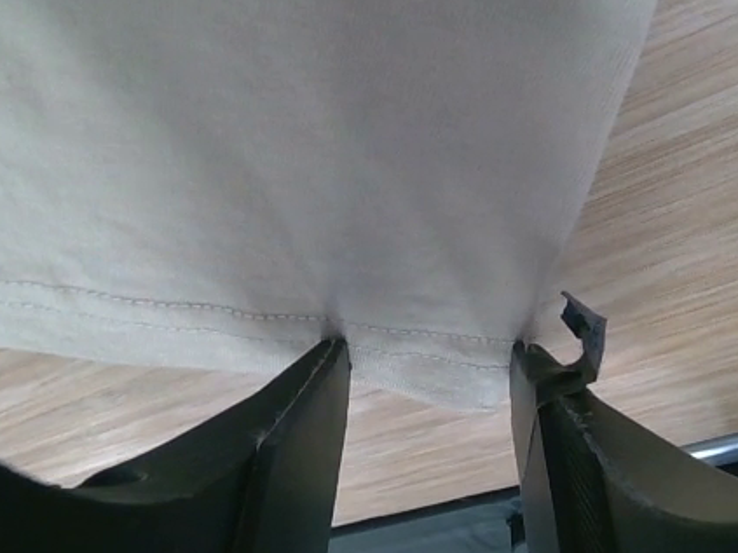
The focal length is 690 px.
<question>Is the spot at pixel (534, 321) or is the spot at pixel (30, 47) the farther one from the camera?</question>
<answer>The spot at pixel (534, 321)</answer>
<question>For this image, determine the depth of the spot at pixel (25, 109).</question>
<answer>About 11.2 centimetres</answer>
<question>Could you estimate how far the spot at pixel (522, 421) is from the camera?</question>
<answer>About 13.8 centimetres</answer>
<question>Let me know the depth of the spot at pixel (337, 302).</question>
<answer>About 14.1 centimetres</answer>
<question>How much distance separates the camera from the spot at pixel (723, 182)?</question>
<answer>About 11.1 centimetres</answer>
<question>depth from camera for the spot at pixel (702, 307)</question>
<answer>About 13.5 centimetres</answer>
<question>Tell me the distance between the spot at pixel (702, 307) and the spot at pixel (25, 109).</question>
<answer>About 12.9 centimetres</answer>
